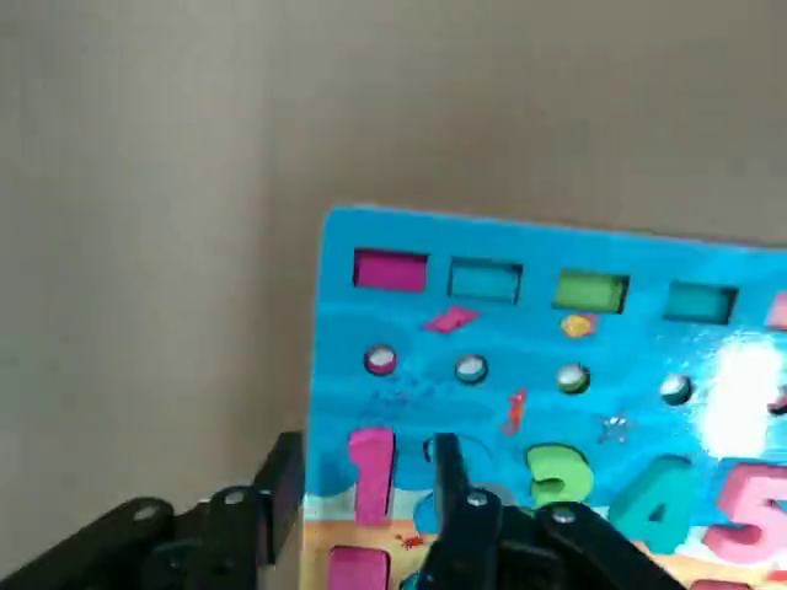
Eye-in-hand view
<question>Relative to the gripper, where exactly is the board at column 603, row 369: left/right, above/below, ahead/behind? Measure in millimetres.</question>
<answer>Approximately 82 mm to the right, 24 mm up and 19 mm forward.</answer>
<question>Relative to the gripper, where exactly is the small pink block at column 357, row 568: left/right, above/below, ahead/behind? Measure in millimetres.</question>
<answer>Approximately 7 mm to the left, 57 mm down and 23 mm forward.</answer>
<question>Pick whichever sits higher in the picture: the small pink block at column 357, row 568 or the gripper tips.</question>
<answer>In the picture, the gripper tips appear higher than the small pink block at column 357, row 568.</answer>
